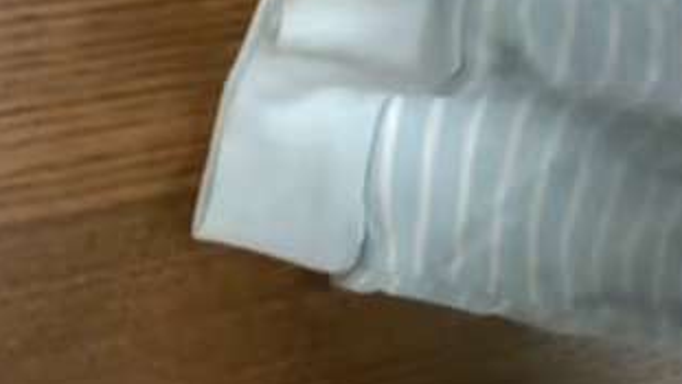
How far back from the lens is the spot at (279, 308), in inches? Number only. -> 6.4
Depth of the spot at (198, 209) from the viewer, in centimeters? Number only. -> 14.7
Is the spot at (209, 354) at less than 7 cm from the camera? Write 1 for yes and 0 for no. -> 0
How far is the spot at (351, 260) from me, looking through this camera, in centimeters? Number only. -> 15.7
